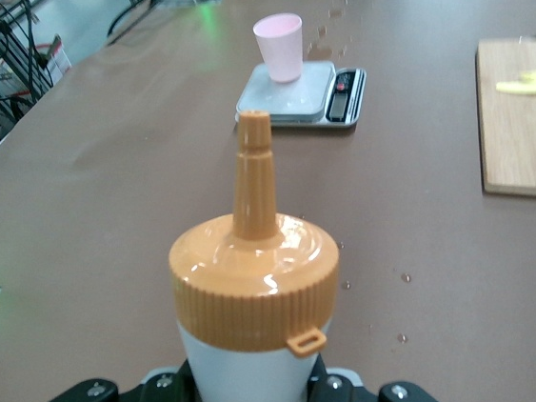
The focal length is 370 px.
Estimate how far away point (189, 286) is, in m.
0.09
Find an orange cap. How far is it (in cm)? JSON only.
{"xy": [254, 270], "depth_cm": 9.5}
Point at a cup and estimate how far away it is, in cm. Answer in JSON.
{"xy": [277, 31], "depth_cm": 59.4}
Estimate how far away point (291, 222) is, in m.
0.11
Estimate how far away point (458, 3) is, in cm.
74.9
